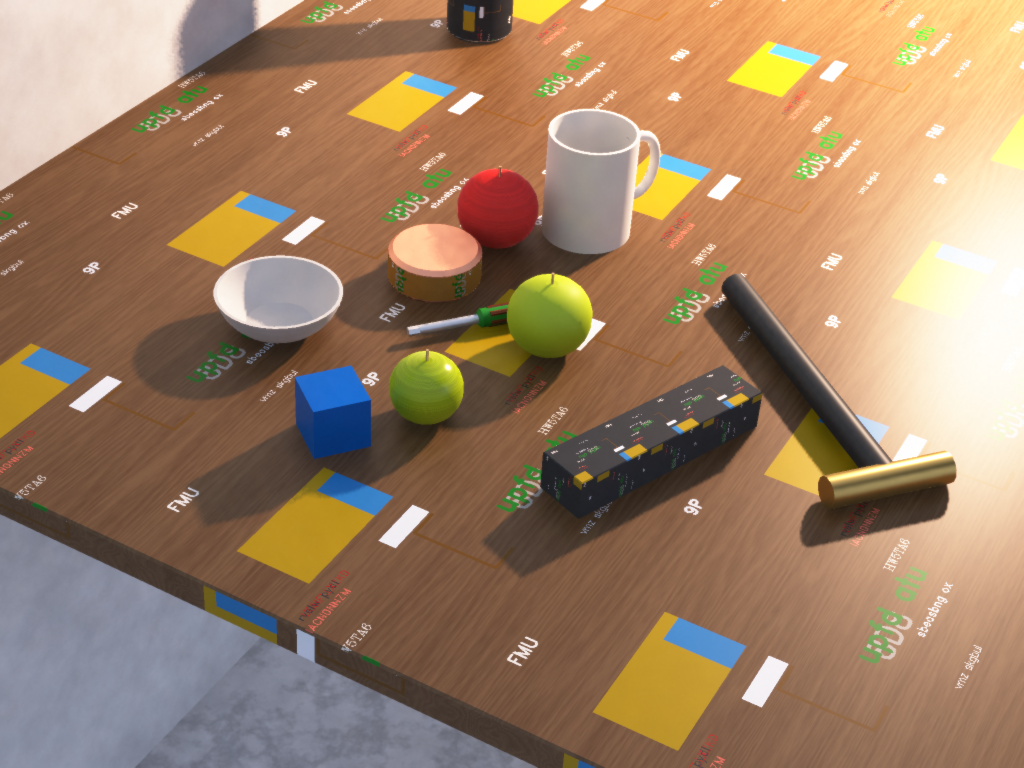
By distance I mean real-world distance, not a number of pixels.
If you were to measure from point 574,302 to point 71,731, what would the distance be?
1009mm

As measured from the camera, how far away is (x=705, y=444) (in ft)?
4.809

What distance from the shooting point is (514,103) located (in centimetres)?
192.3

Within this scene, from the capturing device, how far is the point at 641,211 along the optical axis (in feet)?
5.789

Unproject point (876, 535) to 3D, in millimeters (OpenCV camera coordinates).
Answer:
(283, 118, 1405)

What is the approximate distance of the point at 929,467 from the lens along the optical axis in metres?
1.436

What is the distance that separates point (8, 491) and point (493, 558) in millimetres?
378

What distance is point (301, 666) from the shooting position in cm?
251.9

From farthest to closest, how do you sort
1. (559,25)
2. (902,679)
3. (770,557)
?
(559,25), (770,557), (902,679)

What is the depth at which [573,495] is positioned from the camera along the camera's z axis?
1.394 metres

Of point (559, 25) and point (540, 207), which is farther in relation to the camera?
point (559, 25)

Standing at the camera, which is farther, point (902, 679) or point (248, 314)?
point (248, 314)

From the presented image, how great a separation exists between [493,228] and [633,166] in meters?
0.142

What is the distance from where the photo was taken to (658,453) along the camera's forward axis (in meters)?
1.427

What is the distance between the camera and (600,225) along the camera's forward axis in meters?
1.682

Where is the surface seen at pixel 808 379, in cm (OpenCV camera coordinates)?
(24.9, -0.4, 152.3)

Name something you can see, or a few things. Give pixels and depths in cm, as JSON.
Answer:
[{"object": "bowl", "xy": [278, 297], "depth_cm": 160.5}, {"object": "cube", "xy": [333, 412], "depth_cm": 142.1}]

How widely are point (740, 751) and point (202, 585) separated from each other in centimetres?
40.7
